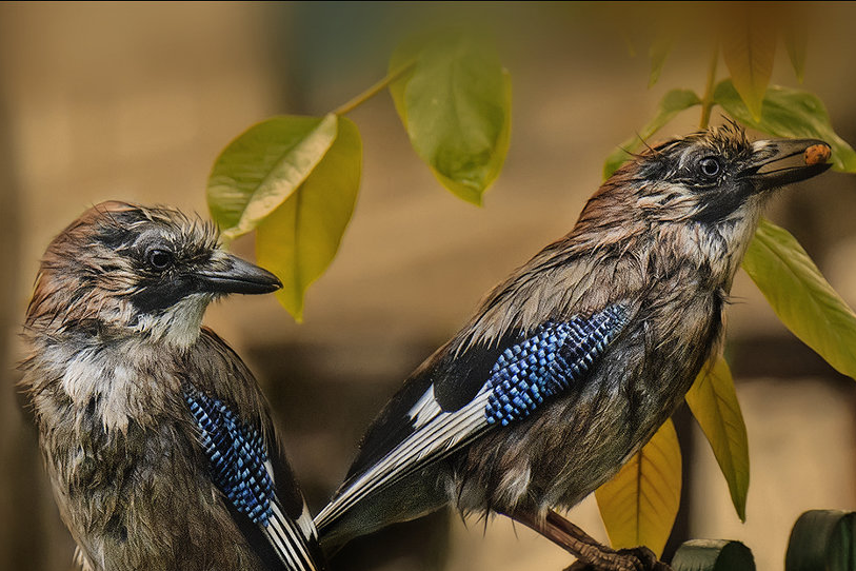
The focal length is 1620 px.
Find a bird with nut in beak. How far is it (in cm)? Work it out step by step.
Position in the image: (575, 351)
Edge pixels: (329, 549), (781, 140)
Apparent size = sqrt((781 - 329)^2 + (549 - 140)^2) = 610 px
Real size: about 22.9 cm
Distance from the camera = focal length * real size / apparent size = 1620 * 22.9 / 610 = 60.8 cm
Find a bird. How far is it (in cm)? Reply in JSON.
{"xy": [186, 469], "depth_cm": 59.8}
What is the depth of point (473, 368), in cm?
61.3
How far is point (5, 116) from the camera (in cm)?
64.4
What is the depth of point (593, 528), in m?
0.628
